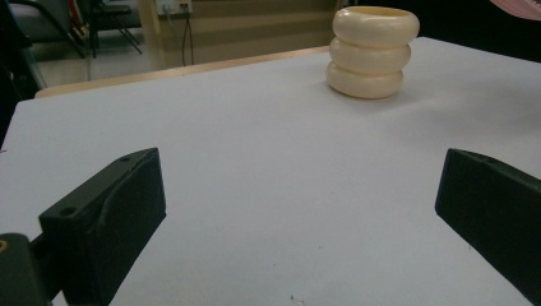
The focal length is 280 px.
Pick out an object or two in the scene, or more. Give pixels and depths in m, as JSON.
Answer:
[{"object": "cream cup", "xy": [373, 52], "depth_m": 0.327}]

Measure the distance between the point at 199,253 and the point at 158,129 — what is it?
168 mm

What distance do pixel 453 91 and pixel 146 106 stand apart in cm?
42.2

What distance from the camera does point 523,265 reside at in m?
0.068

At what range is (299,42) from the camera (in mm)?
1844

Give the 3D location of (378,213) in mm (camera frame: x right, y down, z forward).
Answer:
(79, 44, 202)

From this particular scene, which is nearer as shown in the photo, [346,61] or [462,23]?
[346,61]

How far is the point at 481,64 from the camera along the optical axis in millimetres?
500

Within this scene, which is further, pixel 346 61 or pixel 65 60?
pixel 65 60

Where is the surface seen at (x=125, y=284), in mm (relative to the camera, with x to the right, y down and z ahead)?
(-81, 73, 153)

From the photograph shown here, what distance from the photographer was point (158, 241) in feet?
0.581

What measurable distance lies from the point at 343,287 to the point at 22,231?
20.8cm

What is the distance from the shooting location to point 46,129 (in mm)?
289

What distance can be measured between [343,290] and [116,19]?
360.3 centimetres

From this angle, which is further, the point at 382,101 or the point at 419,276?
the point at 382,101

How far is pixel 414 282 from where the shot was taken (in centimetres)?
15.8

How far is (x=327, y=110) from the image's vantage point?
1.112 ft

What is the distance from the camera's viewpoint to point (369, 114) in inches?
13.09
